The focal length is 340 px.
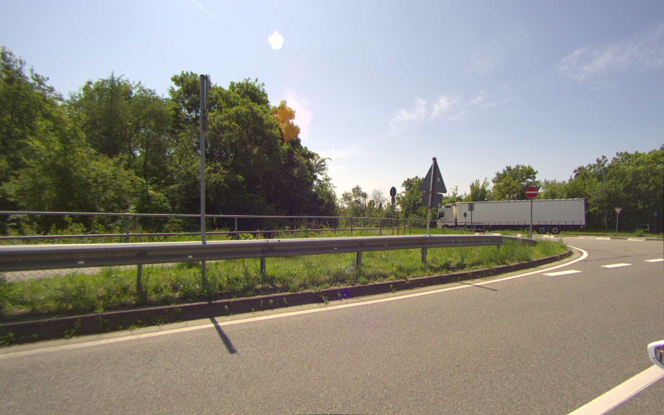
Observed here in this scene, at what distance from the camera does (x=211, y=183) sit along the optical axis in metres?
17.8

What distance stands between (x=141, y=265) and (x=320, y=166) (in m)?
26.7

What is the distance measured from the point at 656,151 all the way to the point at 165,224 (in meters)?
62.3

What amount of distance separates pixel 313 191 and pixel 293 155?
359cm

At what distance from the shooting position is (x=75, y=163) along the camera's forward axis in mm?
14704

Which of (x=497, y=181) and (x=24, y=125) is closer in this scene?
(x=24, y=125)

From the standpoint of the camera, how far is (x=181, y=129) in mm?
22339

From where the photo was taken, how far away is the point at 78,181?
47.3 feet

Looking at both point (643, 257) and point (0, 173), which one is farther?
point (0, 173)

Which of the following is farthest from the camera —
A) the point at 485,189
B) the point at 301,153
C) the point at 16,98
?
the point at 485,189

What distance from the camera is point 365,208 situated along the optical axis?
259ft

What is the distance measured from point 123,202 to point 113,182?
7.03 feet

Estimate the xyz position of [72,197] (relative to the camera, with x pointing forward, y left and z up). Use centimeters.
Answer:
(1332, 1027, 47)

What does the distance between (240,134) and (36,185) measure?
33.5 ft

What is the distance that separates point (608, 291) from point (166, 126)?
22889 millimetres

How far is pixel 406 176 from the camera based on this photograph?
217 ft

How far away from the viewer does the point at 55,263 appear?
434 centimetres

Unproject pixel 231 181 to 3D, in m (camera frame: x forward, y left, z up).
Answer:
(19.87, 5.98, 1.58)

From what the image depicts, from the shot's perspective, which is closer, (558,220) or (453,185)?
(558,220)

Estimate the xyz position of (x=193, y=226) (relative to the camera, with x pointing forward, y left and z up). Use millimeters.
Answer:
(17131, 7114, -779)

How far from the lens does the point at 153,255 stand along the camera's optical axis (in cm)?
489

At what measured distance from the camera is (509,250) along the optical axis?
10.2 m

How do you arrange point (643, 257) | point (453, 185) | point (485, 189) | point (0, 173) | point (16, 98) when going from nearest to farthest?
point (643, 257)
point (0, 173)
point (16, 98)
point (485, 189)
point (453, 185)
